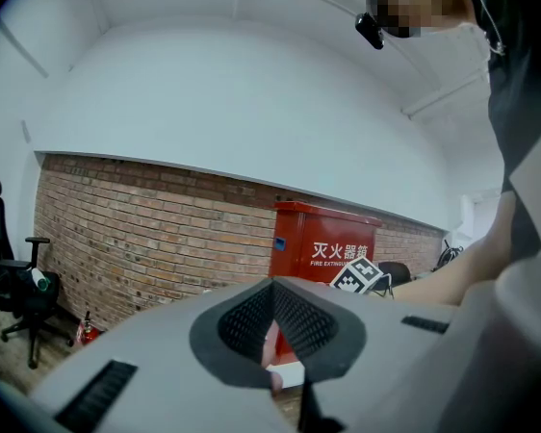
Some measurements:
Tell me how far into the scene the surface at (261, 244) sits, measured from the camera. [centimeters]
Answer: 87.5 centimeters
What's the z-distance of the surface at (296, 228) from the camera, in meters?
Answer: 0.376 meters
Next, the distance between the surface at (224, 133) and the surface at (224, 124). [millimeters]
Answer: 57 millimeters
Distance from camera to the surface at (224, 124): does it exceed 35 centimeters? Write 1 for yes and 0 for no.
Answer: 1
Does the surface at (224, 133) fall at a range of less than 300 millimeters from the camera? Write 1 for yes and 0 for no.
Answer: 0
